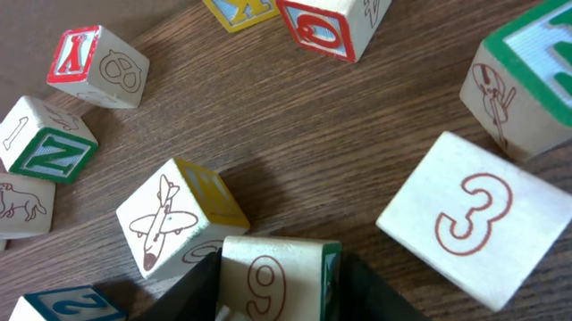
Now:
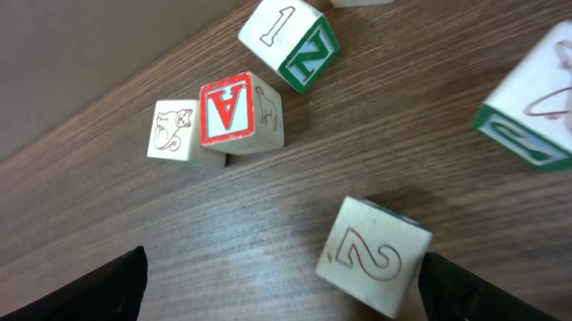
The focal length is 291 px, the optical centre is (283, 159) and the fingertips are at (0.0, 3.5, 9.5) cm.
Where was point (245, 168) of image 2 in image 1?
[20, 252]
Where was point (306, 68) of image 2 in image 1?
[57, 164]
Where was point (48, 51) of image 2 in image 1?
out of view
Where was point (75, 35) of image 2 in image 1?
out of view
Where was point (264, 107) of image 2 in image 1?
[9, 202]
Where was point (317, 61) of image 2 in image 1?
[70, 157]
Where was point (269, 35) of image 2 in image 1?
[9, 139]
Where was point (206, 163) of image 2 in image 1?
out of view
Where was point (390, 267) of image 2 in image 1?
out of view
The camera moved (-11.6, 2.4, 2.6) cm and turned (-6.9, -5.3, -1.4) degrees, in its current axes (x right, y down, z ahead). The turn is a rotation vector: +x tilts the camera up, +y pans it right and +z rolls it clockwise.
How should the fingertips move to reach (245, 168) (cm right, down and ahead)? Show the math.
In image 1: (20, 252)
Lens distortion: small
With the camera's turn undone = (20, 252) rotated by (6.9, 5.3, 1.4) degrees = (70, 204)
Disparity in x = 70 - 245 = -175 px
Pixels from centre = 70 - 283 = -213 px
Depth = (focal length * move right - pixels from centre * move ahead) / disparity = (291 * (-11.6) - (-213) * 2.6) / (-175) = (-3375.6 - (-553.8)) / (-175) = -2821.8 / (-175) = 16.1 cm
Right of the camera = (x - centre x) * depth / focal length = (245 - 283) * 16.1 / 291 = -2.1 cm
Down from the camera = (y - centre y) * depth / focal length = (168 - 159) * 16.1 / 291 = 0.5 cm
From the fingertips = (right, down, depth) - fingertips = (-2.1, 0.5, 16.1) - (0.0, 3.5, 9.5) = (-2.1, -3.0, 6.6) cm
Is that point where the fingertips would close? no
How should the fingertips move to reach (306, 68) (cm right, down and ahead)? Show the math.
In image 1: (57, 164)
Lens distortion: small
With the camera's turn undone = (57, 164) rotated by (6.9, 5.3, 1.4) degrees = (97, 125)
Disparity in x = 97 - 306 = -209 px
Pixels from centre = 97 - 283 = -186 px
Depth = (focal length * move right - pixels from centre * move ahead) / disparity = (291 * (-11.6) - (-186) * 2.6) / (-209) = (-3375.6 - (-483.6)) / (-209) = -2892 / (-209) = 13.8 cm
Right of the camera = (x - centre x) * depth / focal length = (306 - 283) * 13.8 / 291 = 1.1 cm
Down from the camera = (y - centre y) * depth / focal length = (68 - 159) * 13.8 / 291 = -4.3 cm
From the fingertips = (right, down, depth) - fingertips = (1.1, -4.3, 13.8) - (0.0, 3.5, 9.5) = (1.1, -7.8, 4.3) cm
Is that point where the fingertips would close? no
